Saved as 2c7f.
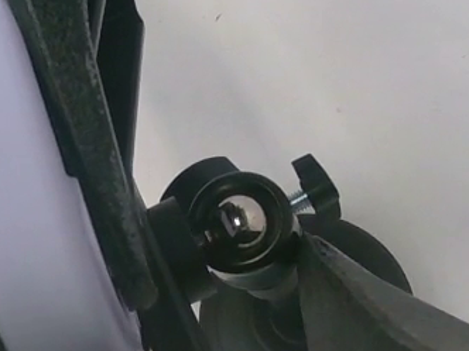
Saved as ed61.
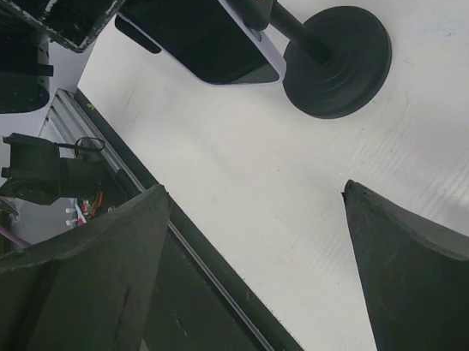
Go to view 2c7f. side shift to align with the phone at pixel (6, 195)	21 mm left
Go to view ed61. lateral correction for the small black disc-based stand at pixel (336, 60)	right
